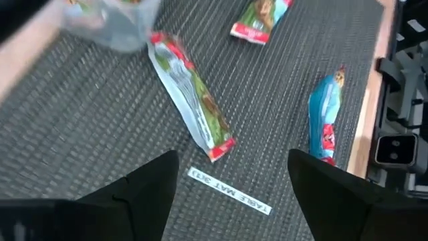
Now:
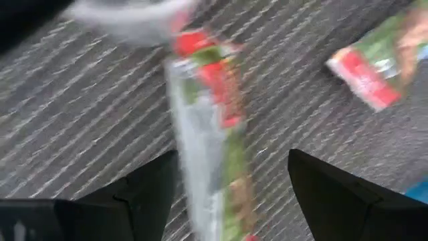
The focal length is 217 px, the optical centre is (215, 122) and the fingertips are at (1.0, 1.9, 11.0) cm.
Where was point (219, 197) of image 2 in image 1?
[199, 108]
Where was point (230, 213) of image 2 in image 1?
[210, 115]
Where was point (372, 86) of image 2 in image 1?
[254, 35]
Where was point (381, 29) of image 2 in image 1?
[247, 10]
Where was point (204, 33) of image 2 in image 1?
[163, 32]
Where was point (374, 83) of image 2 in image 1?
[255, 34]
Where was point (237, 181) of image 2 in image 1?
[205, 95]
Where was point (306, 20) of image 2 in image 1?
[210, 19]
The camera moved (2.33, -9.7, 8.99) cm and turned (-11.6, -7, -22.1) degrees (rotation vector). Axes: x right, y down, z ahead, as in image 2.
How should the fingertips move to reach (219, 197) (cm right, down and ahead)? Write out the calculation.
Same point in image 1: (199, 108)
Lens distortion: small
Corrected for the turn = (199, 108) rotated by (11.6, 7, 22.1) degrees = (240, 64)
Disparity in y = 64 - 197 = -133 px
Pixels from centre = 64 - 122 = -58 px
Depth = (focal length * move down - pixels from centre * move ahead) / disparity = (217 * (-9.7) - (-58) * 8.99) / (-133) = (-2104.9 - (-521.42)) / (-133) = -1583.48 / (-133) = 11.9 cm
Right of the camera = (x - centre x) * depth / focal length = (219 - 215) * 11.9 / 217 = 0.2 cm
Down from the camera = (y - centre y) * depth / focal length = (197 - 122) * 11.9 / 217 = 4.1 cm
Offset = (right, down, depth) - fingertips = (0.2, 4.1, 11.9) - (1.0, 1.9, 11.0) = (-0.8, 2.2, 0.9) cm
Would the fingertips close on that exact spot? no
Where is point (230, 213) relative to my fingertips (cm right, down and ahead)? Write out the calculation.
Same point in image 1: (210, 115)
Lens distortion: small
Corrected for the turn = (210, 115) rotated by (11.6, 7, 22.1) degrees = (248, 75)
Disparity in y = 75 - 213 = -138 px
Pixels from centre = 75 - 122 = -47 px
Depth = (focal length * move down - pixels from centre * move ahead) / disparity = (217 * (-9.7) - (-47) * 8.99) / (-138) = (-2104.9 - (-422.53)) / (-138) = -1682.37 / (-138) = 12.2 cm
Right of the camera = (x - centre x) * depth / focal length = (230 - 215) * 12.2 / 217 = 0.8 cm
Down from the camera = (y - centre y) * depth / focal length = (213 - 122) * 12.2 / 217 = 5.1 cm
Offset = (right, down, depth) - fingertips = (0.8, 5.1, 12.2) - (1.0, 1.9, 11.0) = (-0.2, 3.2, 1.2) cm
Would the fingertips close on that exact spot? no
